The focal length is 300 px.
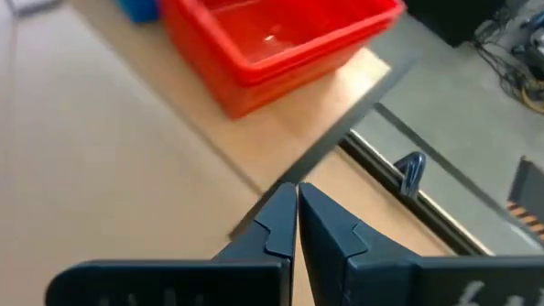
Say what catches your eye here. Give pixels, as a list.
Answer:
- red basket (277,36)

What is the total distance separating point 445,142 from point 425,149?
19.4 centimetres

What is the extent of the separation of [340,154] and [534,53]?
123.19 inches

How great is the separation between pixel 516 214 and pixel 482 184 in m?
0.246

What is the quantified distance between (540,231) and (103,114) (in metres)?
2.248

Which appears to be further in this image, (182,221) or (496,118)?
(496,118)

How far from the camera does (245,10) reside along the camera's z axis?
295 mm

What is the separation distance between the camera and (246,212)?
1.125 ft

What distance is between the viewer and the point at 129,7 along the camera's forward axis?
8.72 inches

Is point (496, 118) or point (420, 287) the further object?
point (496, 118)

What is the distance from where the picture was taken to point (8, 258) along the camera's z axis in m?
0.263

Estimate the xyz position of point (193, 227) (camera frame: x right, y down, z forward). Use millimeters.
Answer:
(-84, 80, 319)

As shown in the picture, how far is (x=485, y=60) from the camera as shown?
2431mm

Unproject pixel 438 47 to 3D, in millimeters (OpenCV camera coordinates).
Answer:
(1320, -840, 2316)

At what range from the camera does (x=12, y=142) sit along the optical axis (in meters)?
0.308

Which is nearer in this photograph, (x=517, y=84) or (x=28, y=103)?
(x=28, y=103)

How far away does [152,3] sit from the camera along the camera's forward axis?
0.709ft

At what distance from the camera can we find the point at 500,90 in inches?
89.80
